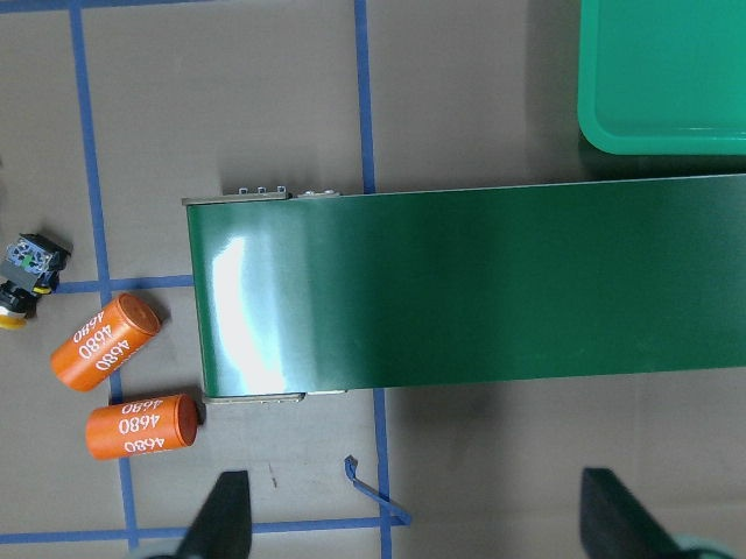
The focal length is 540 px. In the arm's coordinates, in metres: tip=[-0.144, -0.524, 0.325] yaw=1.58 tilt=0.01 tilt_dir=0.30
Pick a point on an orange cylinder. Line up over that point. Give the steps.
Orange cylinder: pixel (125, 325)
Spot straight below the gripper: (391, 317)
Offset right in the picture ≈ -0.216 m
Offset up in the picture ≈ -0.009 m
Picture right, in the arm's axes = (cos(yaw), sin(yaw)) = (cos(1.58), sin(1.58)) = (-0.009, 1.000)
Picture up, in the arm's axes = (-sin(yaw), cos(yaw)) = (-1.000, -0.009)
Move = offset right * picture right + offset up * picture up = -0.216 * (-0.009, 1.000) + (-0.009) * (-1.000, -0.009) = (0.011, -0.216) m
Goal = tip + move = (-0.144, -0.524) + (0.011, -0.216) = (-0.133, -0.740) m
Length of the move = sqrt(0.011^2 + (-0.216)^2) = 0.216 m
Already lined up (within 0.02 m)? 0.216 >= 0.02, so no
